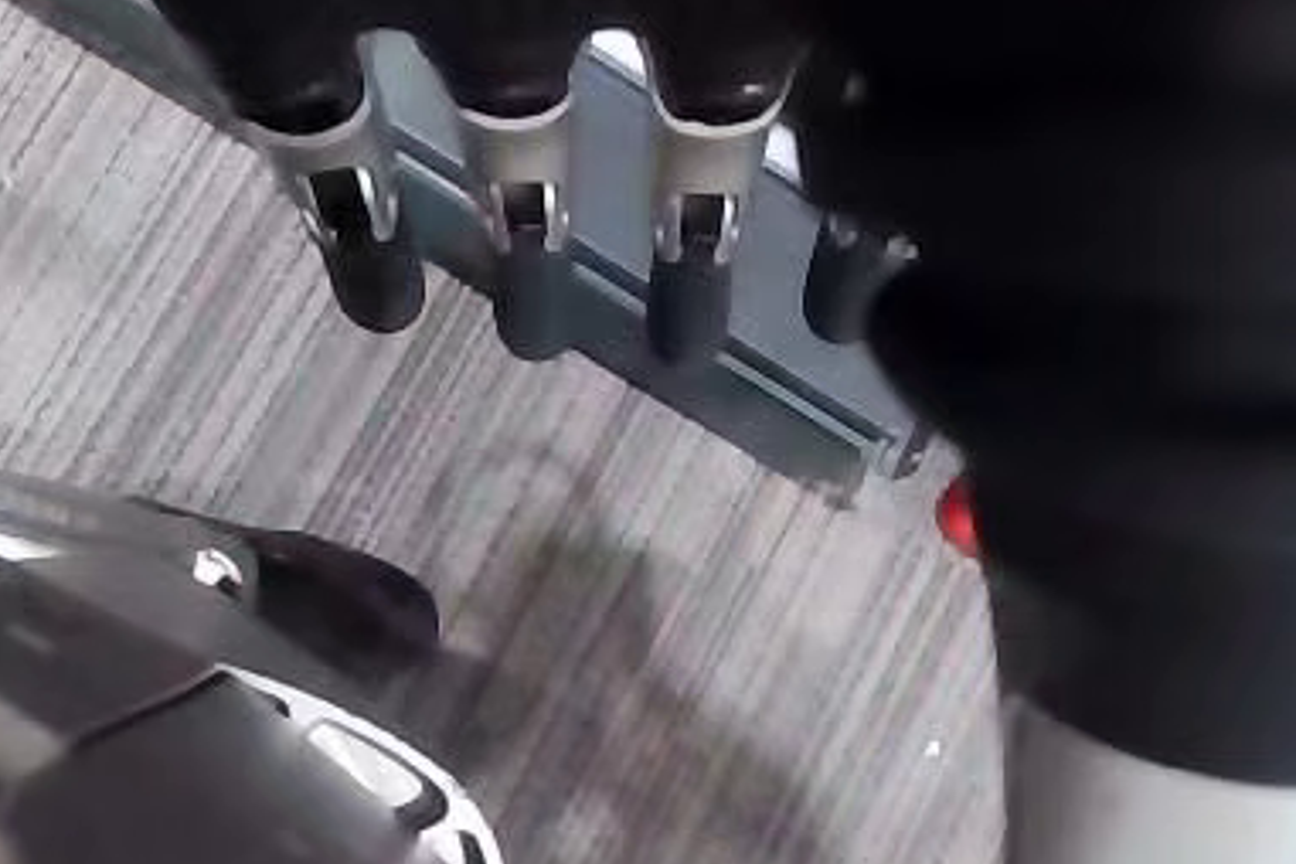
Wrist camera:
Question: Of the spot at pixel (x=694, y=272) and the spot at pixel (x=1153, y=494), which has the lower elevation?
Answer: the spot at pixel (x=694, y=272)

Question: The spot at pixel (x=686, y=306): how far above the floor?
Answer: 39.1 cm

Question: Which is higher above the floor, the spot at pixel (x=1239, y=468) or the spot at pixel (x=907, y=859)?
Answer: the spot at pixel (x=1239, y=468)

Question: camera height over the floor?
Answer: 56.7 cm

